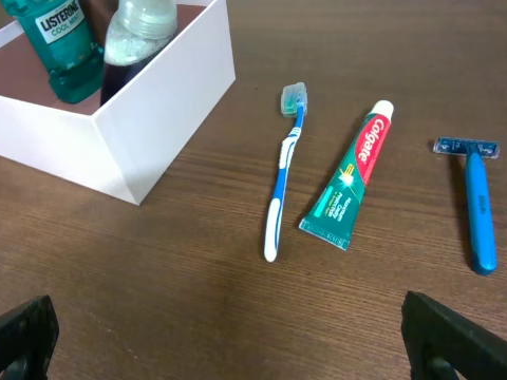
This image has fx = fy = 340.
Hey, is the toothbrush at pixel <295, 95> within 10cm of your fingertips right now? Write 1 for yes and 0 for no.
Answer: 0
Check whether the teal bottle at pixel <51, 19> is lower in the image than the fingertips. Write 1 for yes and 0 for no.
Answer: 0.
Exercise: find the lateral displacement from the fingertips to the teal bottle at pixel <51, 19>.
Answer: For the teal bottle: 17cm to the left.
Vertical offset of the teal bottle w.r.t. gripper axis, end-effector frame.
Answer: A correction of 8cm up.
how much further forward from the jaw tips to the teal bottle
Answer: It's 29cm.
